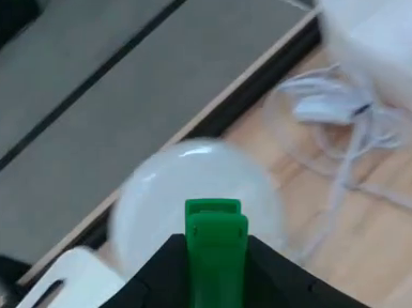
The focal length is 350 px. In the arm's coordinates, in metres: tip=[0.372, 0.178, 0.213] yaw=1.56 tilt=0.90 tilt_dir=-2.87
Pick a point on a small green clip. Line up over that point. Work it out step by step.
Small green clip: at (215, 260)
Where the gripper would land: (219, 250)
Offset right in the image ≈ 0.003 m
Offset up in the image ≈ -0.009 m
Image right, in the arm's axes = (cos(yaw), sin(yaw)) = (cos(1.56), sin(1.56)) = (0.011, 1.000)
Image up, in the arm's axes = (-sin(yaw), cos(yaw)) = (-1.000, 0.011)
Move = offset right × image right + offset up × image up = 0.003 × (0.011, 1.000) + (-0.009) × (-1.000, 0.011) = (0.009, 0.003) m
Goal = tip + move = (0.372, 0.178) + (0.009, 0.003) = (0.381, 0.181) m
Distance to move = √(0.009² + 0.003²) = 0.009 m
Lined up before moving (within 0.02 m)? 0.009 < 0.02, so yes
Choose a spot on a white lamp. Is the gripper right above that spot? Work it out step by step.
White lamp: at (153, 202)
Where the gripper would land: (219, 250)
Offset right in the image ≈ -0.047 m
Offset up in the image ≈ 0.047 m
Image right, in the arm's axes = (cos(yaw), sin(yaw)) = (cos(1.56), sin(1.56)) = (0.011, 1.000)
Image up, in the arm's axes = (-sin(yaw), cos(yaw)) = (-1.000, 0.011)
Move = offset right × image right + offset up × image up = -0.047 × (0.011, 1.000) + 0.047 × (-1.000, 0.011) = (-0.048, -0.046) m
Goal = tip + move = (0.372, 0.178) + (-0.048, -0.046) = (0.324, 0.132) m
Distance to move = √((-0.048)² + (-0.046)²) = 0.066 m
Lined up (within 0.02 m)? 0.066 ≥ 0.02, so no
